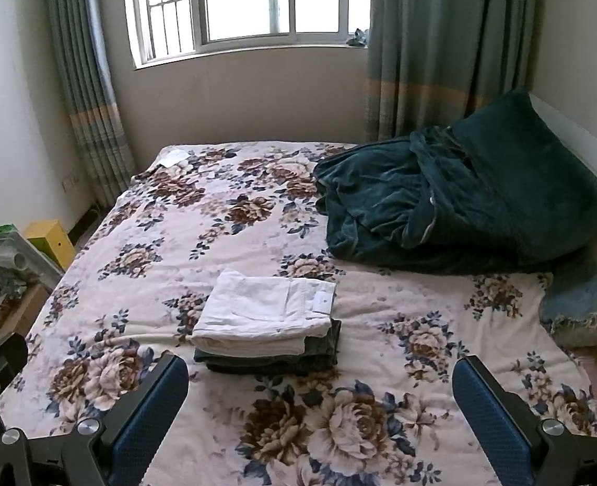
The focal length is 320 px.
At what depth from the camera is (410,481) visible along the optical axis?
18.88 inches

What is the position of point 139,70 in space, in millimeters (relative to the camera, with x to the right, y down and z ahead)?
(-976, -1060, 1595)

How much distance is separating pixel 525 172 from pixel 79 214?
2602mm

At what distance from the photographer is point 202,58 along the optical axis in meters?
1.54

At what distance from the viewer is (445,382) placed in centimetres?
64.3

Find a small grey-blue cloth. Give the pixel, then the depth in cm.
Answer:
(583,307), 65.8 cm

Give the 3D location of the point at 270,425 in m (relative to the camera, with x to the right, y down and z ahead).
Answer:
(-0.063, 0.377, 0.595)

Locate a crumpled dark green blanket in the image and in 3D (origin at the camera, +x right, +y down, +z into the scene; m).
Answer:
(457,202), at (0.478, -0.129, 0.891)

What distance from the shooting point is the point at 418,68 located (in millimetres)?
1364

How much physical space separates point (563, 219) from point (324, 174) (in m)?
0.86

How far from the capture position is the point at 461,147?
1089 mm

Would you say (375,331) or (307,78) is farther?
(307,78)

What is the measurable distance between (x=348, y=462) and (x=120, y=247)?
1.02 m

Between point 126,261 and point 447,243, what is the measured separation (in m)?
1.04

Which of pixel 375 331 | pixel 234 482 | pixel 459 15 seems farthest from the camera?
pixel 459 15

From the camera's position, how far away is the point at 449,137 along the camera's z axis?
3.770ft

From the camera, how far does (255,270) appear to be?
94.8cm

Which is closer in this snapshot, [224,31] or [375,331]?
[375,331]

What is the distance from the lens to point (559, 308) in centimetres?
70.9
